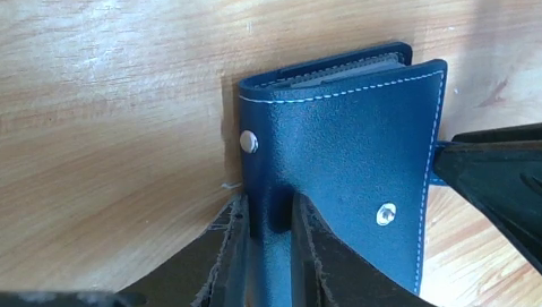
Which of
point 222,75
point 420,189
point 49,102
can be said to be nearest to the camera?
point 49,102

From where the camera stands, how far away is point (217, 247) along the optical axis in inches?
3.90

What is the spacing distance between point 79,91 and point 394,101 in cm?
9.5

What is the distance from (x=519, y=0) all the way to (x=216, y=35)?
16.1 cm

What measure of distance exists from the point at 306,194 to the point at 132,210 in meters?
0.048

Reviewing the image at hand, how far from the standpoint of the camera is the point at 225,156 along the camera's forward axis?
143mm

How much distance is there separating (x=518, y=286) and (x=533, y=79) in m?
0.162

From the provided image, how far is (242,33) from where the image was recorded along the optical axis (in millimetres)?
133

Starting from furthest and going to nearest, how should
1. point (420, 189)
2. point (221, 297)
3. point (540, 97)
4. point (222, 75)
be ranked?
point (540, 97)
point (420, 189)
point (222, 75)
point (221, 297)

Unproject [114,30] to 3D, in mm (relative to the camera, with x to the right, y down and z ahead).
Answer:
(-36, -28, 112)

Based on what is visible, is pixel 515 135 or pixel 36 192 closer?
pixel 36 192

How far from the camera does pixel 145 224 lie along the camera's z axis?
13.4 cm

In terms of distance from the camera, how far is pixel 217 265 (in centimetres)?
9.0

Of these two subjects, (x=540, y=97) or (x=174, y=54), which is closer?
(x=174, y=54)

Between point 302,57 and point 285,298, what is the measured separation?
7.7 cm

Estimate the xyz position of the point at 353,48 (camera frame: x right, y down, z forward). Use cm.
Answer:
(2.7, -3.5, 16.2)

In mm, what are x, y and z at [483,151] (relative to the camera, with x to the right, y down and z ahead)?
(82, -1, 188)

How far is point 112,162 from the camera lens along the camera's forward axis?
0.122 meters

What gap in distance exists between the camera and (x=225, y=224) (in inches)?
4.50

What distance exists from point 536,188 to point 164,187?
5.30 inches

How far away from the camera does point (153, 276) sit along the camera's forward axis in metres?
0.085

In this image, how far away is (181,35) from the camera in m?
0.122

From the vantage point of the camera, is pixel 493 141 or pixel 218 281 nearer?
pixel 218 281
